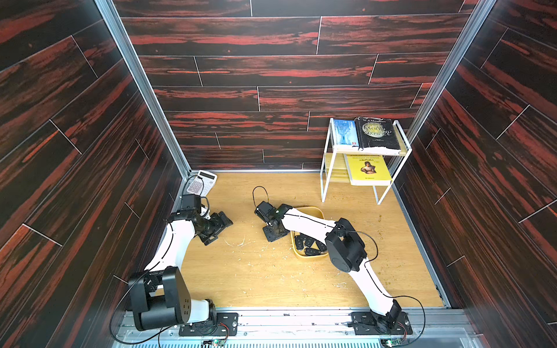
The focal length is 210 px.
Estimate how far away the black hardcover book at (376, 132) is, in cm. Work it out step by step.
Physical size ≈ 16.0 cm
Edge pixels: (356, 133), (395, 132)
Apparent size = √((395 − 356)² + (133 − 132)²) = 39 px
Depth = focal length × physical size / apparent size = 210 × 16.0 / 39 = 86.2 cm
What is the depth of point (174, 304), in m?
0.425
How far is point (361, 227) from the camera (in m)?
1.005
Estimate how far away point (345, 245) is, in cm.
60.5
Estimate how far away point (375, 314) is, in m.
0.664
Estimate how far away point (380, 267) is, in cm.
88.8
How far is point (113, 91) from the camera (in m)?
0.721
